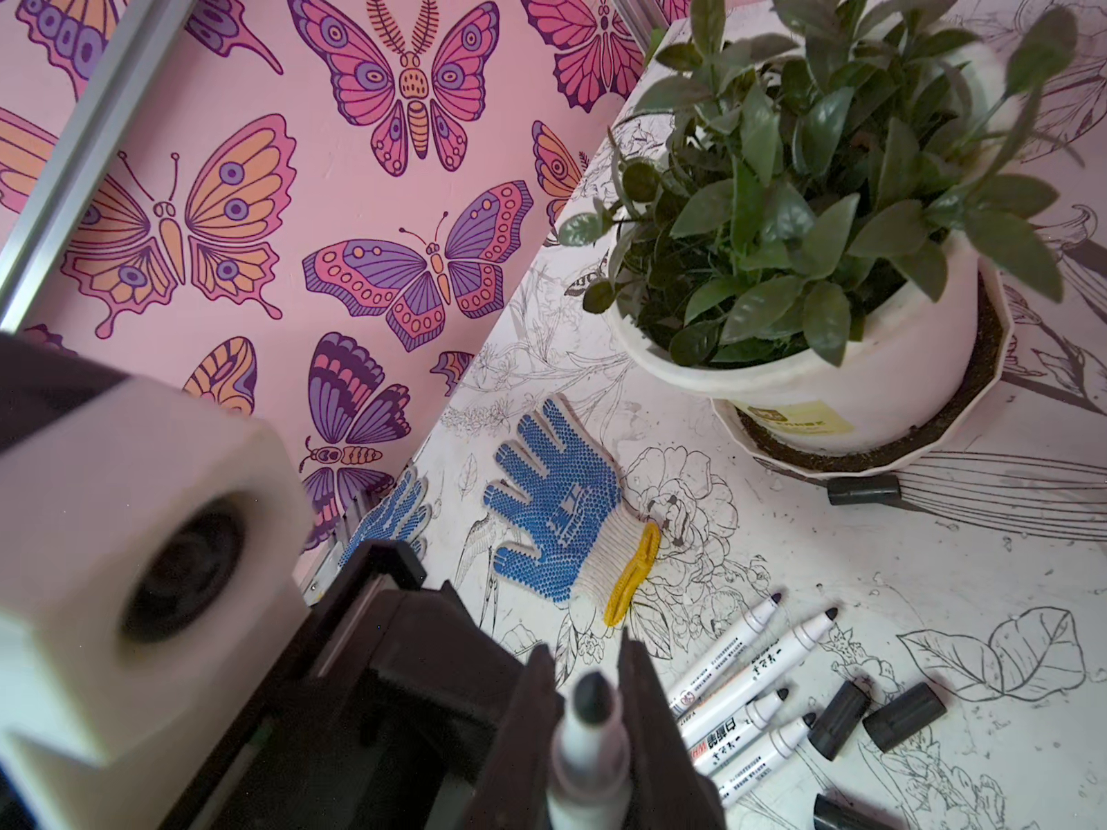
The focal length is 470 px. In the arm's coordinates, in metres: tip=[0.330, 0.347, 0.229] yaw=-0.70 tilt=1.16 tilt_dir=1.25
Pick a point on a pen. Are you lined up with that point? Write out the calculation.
Pen: at (591, 748)
Going straight down, the gripper lands at: (850, 693)
Offset right in the picture ≈ 0.018 m (measured parallel to the ground, though from here the point appears left of the landing spot)
Offset up in the picture ≈ -0.011 m
Picture right, in the arm's axes = (cos(yaw), sin(yaw)) = (cos(-0.70), sin(-0.70)) = (0.765, -0.644)
Picture up, in the arm's axes = (-sin(yaw), cos(yaw)) = (0.644, 0.765)
Move = offset right × picture right + offset up × picture up = 0.018 × (0.765, -0.644) + (-0.011) × (0.644, 0.765) = (0.007, -0.020) m
Goal = tip + move = (0.330, 0.347) + (0.007, -0.020) = (0.337, 0.327) m
Length of the move = √(0.007² + (-0.020)²) = 0.021 m
Lined up (within 0.02 m)? 0.021 ≥ 0.02, so no
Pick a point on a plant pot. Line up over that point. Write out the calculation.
Plant pot: at (888, 374)
Going straight down, the gripper lands at: (850, 693)
Offset right in the picture ≈ 0.065 m
Offset up in the picture ≈ 0.106 m
Picture right, in the arm's axes = (cos(yaw), sin(yaw)) = (cos(-0.70), sin(-0.70)) = (0.765, -0.644)
Picture up, in the arm's axes = (-sin(yaw), cos(yaw)) = (0.644, 0.765)
Move = offset right × picture right + offset up × picture up = 0.065 × (0.765, -0.644) + 0.106 × (0.644, 0.765) = (0.118, 0.039) m
Goal = tip + move = (0.330, 0.347) + (0.118, 0.039) = (0.448, 0.386) m
Length of the move = √(0.118² + 0.039²) = 0.124 m
Lined up before moving (within 0.02 m)? 0.124 ≥ 0.02, so no
